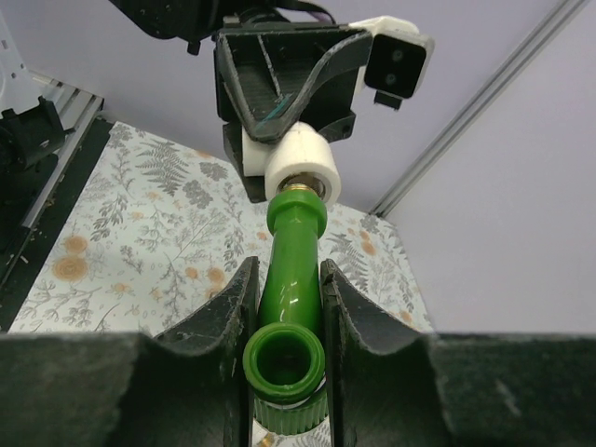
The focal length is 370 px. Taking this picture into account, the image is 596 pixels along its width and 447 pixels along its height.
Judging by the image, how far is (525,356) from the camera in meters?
0.033

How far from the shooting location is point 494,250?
2.287ft

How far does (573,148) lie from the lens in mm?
616

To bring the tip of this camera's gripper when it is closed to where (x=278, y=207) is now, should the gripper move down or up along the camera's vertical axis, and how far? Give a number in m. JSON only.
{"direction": "up", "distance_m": 0.025}

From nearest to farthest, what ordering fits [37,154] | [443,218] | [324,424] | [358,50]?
1. [358,50]
2. [37,154]
3. [324,424]
4. [443,218]

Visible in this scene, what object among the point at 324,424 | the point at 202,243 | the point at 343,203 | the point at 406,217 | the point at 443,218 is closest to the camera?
the point at 324,424

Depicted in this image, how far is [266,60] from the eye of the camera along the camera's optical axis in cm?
21.1

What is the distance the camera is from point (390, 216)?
1.005m

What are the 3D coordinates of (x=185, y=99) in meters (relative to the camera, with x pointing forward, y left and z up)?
(0.753, 0.229, 0.260)

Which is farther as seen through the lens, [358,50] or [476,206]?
[476,206]

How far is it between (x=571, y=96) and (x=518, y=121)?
0.313ft

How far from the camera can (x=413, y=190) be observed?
94.6 centimetres

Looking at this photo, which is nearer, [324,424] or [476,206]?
[324,424]

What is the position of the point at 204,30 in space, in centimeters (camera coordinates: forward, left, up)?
(29.7, 7.6, 16.0)

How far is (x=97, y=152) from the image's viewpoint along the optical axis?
63.4 centimetres

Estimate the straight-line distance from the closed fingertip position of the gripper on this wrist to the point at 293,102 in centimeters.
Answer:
9.4

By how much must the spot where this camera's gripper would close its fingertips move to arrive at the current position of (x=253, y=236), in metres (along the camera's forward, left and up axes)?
(0.536, 0.078, -0.004)

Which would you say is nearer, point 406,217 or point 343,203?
point 406,217

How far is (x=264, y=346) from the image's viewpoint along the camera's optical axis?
9.5 cm

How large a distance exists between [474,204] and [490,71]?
28.6cm

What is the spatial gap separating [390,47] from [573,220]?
51.5 cm

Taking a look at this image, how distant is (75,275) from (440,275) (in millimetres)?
689

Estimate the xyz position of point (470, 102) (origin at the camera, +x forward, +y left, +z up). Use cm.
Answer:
(81.3, -39.2, 27.4)

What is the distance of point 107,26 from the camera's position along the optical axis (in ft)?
2.167

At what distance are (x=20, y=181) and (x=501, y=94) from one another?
2.910 feet

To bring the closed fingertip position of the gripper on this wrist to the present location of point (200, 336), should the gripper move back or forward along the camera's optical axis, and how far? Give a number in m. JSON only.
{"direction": "back", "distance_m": 0.074}

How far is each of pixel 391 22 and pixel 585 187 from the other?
51.8 centimetres
